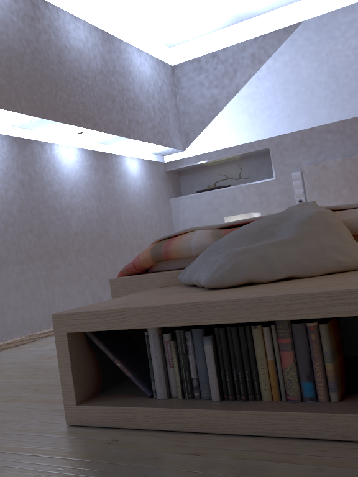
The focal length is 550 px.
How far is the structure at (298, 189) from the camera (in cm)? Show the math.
Endpoints: (297, 171), (301, 203)
Real size ≈ 26.8 cm
Size in the image = √((301 − 297)² + (203 − 171)²) = 32 px
Distance = focal length × real size / size in the image = 550 × 26.8 / 32 = 460.6 cm
